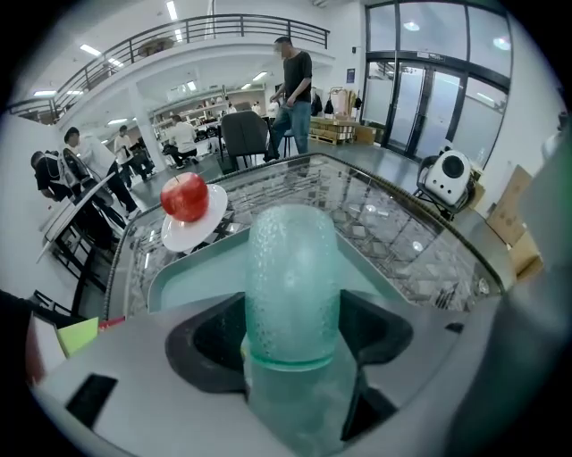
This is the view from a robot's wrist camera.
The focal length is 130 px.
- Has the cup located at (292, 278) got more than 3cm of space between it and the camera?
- Yes.
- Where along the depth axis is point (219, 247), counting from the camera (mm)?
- About 160mm.
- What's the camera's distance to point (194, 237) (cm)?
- About 16.9cm.
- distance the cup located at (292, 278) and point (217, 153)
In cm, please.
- About 350.1cm.
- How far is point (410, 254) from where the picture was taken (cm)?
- About 15.6cm.
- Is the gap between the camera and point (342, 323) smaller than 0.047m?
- No.
